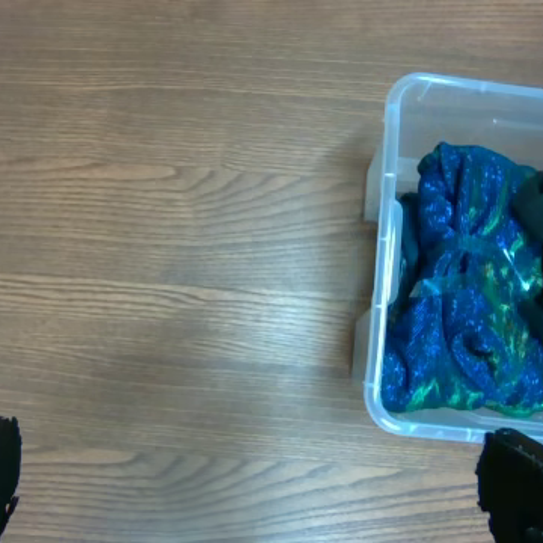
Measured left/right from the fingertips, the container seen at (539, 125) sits 9.7 in to the right.
